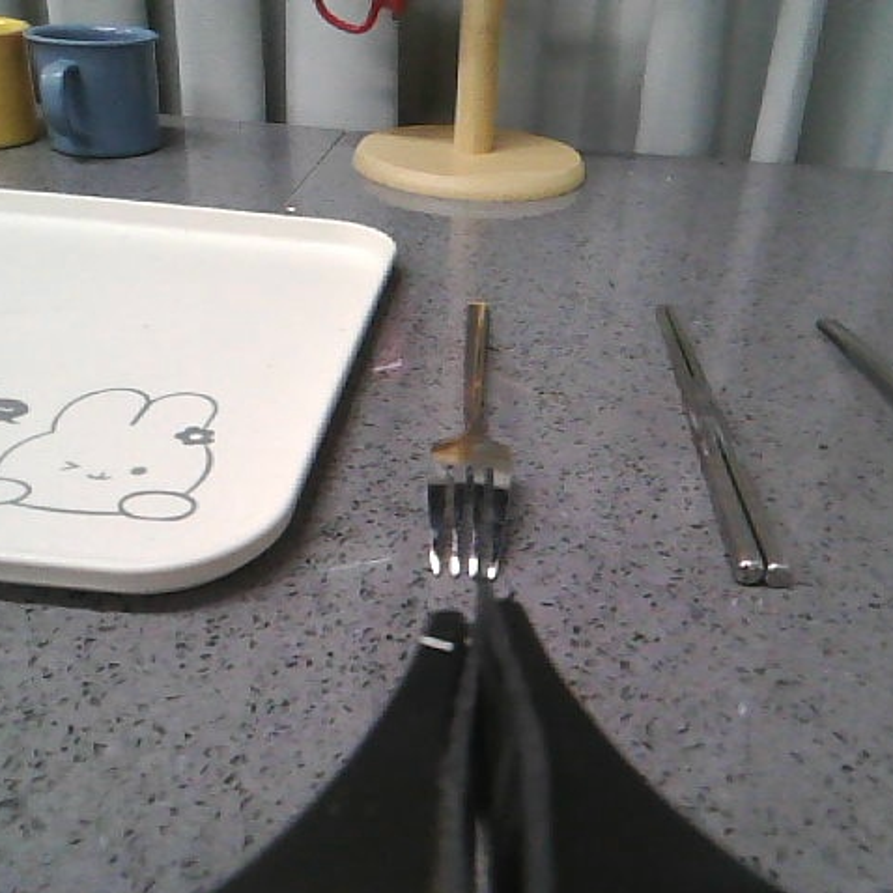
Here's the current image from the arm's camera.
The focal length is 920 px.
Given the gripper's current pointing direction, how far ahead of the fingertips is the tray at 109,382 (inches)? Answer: 7.7 in
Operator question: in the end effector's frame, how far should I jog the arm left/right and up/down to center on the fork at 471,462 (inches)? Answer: 0.1 in left / 1.5 in down
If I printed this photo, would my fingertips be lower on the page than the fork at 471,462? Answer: yes
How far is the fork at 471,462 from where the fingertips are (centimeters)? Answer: 16.5 cm
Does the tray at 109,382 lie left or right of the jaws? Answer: left
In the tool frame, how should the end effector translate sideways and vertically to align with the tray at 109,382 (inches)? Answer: 4.8 in left / 0.9 in down
